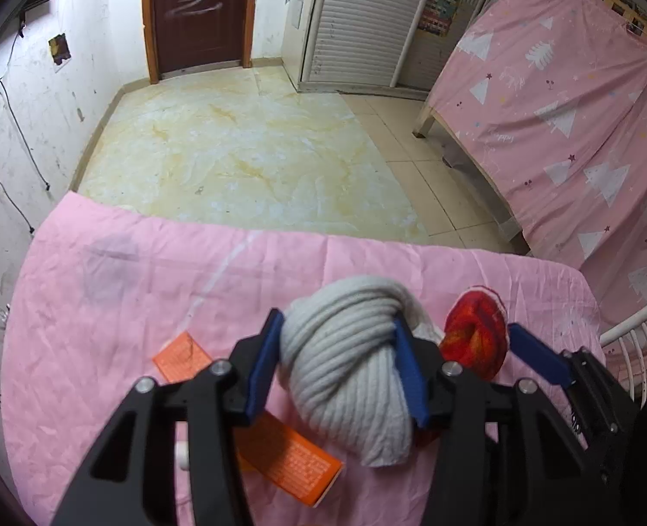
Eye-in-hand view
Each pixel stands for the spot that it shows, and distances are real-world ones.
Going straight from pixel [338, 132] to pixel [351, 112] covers 0.28 metres.
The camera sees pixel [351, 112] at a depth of 1.56 metres.
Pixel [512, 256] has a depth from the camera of 0.19 metres.
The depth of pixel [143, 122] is 1.27 metres.
